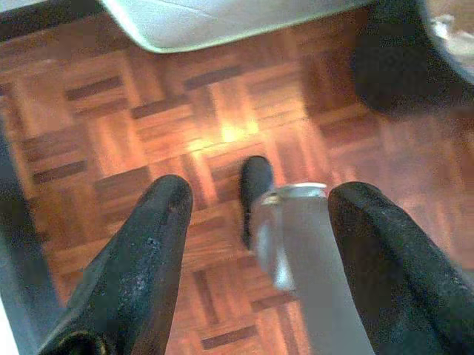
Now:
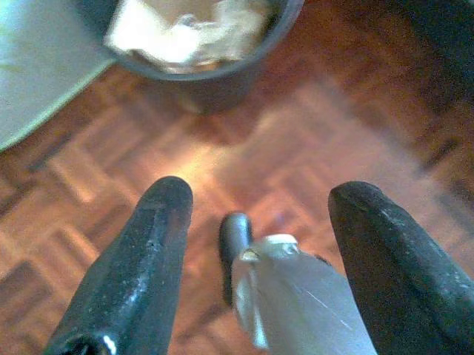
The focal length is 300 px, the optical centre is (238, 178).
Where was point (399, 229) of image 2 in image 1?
on the gripper
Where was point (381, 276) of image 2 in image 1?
on the gripper
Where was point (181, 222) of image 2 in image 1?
on the gripper
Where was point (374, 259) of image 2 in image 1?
on the gripper
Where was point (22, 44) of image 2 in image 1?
out of view
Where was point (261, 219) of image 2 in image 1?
hidden
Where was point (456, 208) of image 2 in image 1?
out of view
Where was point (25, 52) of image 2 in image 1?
out of view
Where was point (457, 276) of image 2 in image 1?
on the gripper
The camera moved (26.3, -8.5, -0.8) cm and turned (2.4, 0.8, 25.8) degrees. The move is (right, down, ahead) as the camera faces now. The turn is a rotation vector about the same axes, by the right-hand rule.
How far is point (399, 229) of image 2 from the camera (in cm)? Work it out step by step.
In image 1: it moves with the camera, so can't triangulate
Depth by eye ≈ 6.8 cm
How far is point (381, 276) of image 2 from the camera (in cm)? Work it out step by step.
In image 1: it moves with the camera, so can't triangulate
Depth by eye ≈ 7.1 cm
